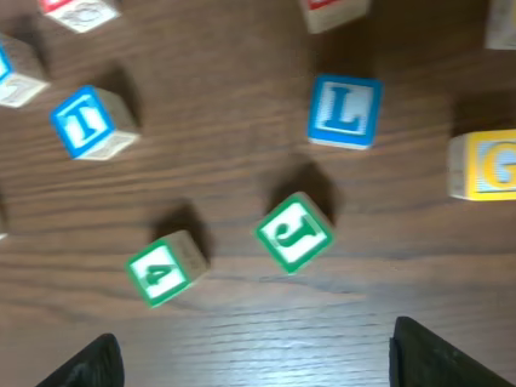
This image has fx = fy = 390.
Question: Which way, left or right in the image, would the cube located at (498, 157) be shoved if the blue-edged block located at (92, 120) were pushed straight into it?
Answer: right

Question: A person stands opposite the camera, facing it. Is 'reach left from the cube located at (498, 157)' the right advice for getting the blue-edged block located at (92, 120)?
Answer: no

